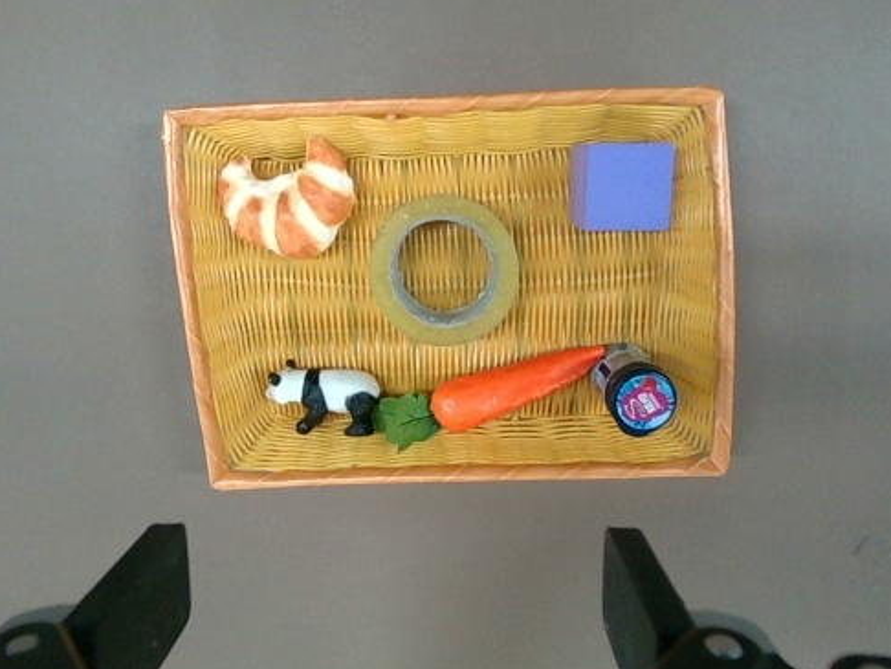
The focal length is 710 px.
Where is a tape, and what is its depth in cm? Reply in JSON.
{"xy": [428, 325], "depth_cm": 53.0}
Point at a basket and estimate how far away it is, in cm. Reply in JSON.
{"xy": [657, 292], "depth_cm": 56.2}
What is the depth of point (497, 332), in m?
0.578
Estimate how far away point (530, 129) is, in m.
0.524
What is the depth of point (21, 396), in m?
0.598
